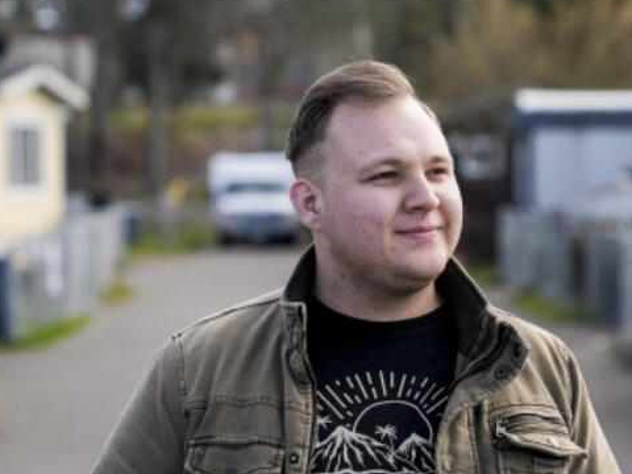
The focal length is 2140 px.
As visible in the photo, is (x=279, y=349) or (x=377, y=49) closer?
(x=279, y=349)

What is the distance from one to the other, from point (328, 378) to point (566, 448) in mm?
368

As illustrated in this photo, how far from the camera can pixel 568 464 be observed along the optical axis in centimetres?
316

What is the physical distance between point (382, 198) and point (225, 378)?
35 centimetres

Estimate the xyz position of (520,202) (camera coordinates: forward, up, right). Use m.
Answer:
(41.85, 0.69, 4.00)

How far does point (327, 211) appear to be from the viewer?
3144mm

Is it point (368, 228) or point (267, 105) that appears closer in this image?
point (368, 228)

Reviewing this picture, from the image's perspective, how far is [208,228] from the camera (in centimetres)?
5744

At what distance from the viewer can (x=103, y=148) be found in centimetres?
6023

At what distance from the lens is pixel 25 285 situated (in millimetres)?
25493

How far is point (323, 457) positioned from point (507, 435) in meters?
0.27

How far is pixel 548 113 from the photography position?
38997 mm

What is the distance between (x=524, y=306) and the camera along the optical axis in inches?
1181

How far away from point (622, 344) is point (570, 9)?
1069 inches

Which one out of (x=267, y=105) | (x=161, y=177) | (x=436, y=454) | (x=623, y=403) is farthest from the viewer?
(x=267, y=105)

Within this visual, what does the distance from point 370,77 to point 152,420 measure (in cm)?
60

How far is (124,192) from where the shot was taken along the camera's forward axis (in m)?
67.8

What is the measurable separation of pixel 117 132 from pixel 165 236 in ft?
83.1

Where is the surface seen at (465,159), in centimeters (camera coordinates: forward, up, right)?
(4531, 163, 315)

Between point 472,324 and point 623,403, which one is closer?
point 472,324

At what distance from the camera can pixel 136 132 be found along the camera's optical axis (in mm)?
76461

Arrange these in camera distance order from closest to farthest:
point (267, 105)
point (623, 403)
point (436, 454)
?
point (436, 454) → point (623, 403) → point (267, 105)

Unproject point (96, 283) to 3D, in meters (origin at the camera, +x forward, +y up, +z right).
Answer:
(31.62, -0.69, -3.20)
